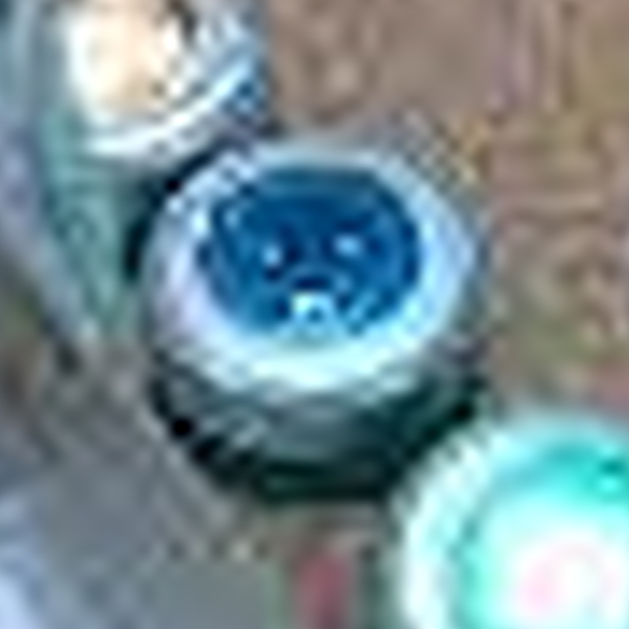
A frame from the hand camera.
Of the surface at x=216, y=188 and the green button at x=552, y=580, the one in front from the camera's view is the green button at x=552, y=580.
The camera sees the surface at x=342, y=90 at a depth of 13.9 inches.
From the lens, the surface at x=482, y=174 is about 13.3 inches away.
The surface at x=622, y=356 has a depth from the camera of 12.2 inches.
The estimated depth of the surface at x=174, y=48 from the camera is 12.5 inches.
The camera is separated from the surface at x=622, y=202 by 13.0 inches.
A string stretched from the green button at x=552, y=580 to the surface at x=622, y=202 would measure 4.3 inches.
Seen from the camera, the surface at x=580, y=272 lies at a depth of 12.7 inches.
